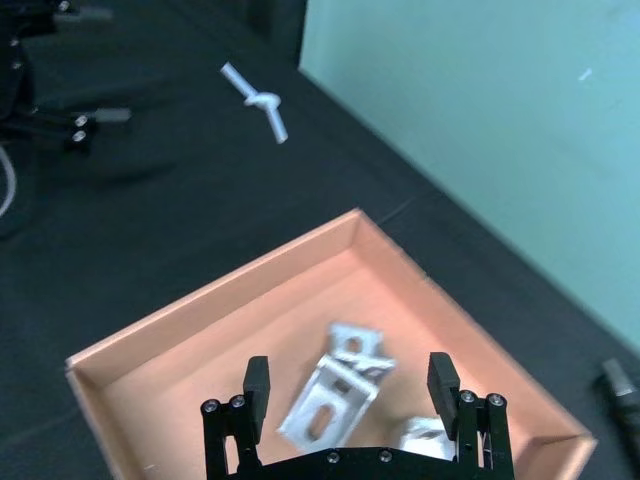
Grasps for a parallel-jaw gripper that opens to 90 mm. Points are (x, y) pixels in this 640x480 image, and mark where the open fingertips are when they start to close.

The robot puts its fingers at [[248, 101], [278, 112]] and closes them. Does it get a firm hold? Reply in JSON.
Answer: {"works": false, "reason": "finger_hits_object"}

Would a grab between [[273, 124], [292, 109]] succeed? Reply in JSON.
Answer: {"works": false, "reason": "slips"}

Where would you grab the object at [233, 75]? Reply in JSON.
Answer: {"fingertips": [[232, 107], [288, 103]]}

